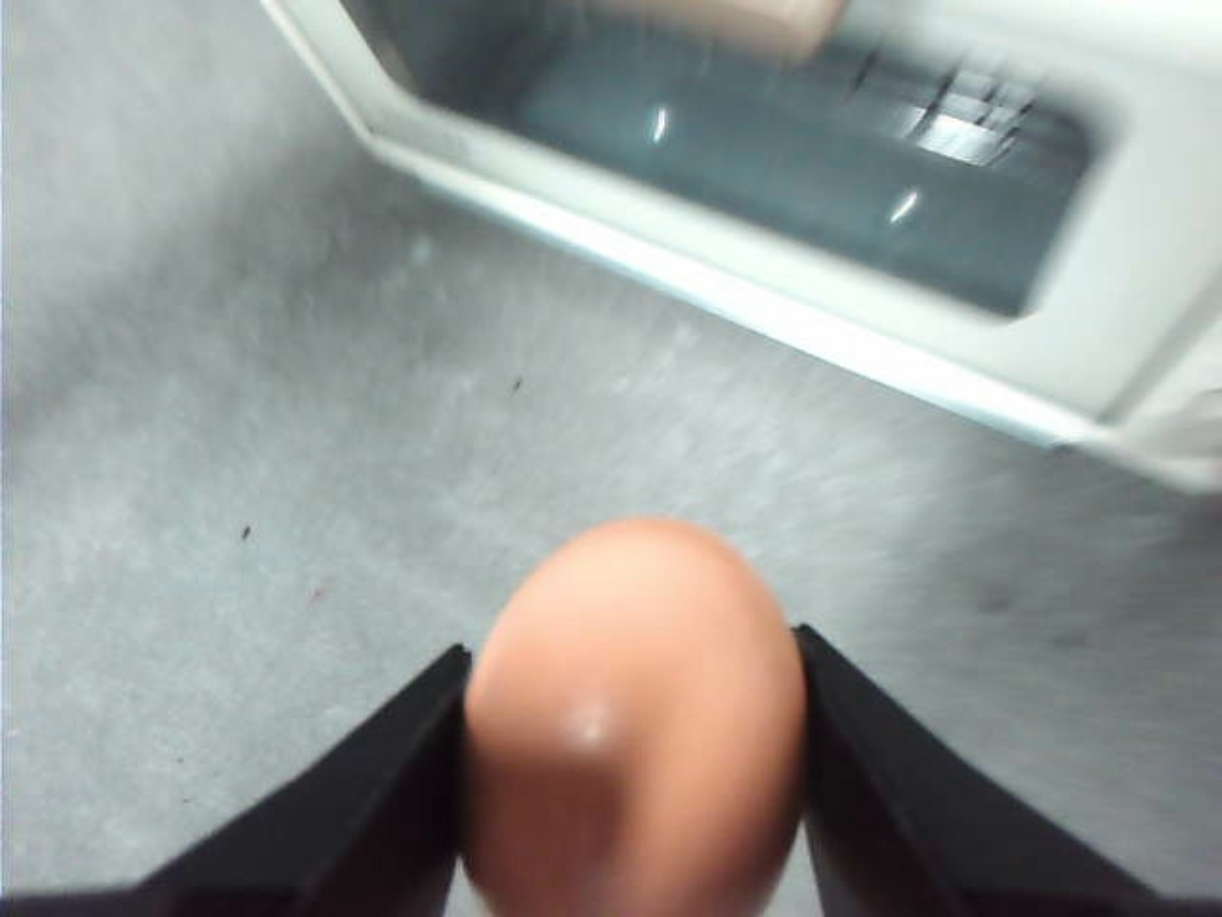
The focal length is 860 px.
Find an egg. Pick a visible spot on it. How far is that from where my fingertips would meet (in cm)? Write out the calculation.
Where the fingertips would meet: pixel (633, 662), depth ≈ 12.3 cm
Egg: pixel (634, 705), depth ≈ 9.1 cm
Forward = object depth - fingertip depth = 9.1 - 12.3 = -3.2 cm
Right of the fingertips ≈ 0.0 cm
Down from the fingertips ≈ -0.3 cm
Distance = √(forward² + right² + down²) = √((-3.2)² + 0.0² + (-0.3)²) = 3.2 cm
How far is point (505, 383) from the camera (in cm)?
34.1
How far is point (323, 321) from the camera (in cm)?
36.8
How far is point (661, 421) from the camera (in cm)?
32.2
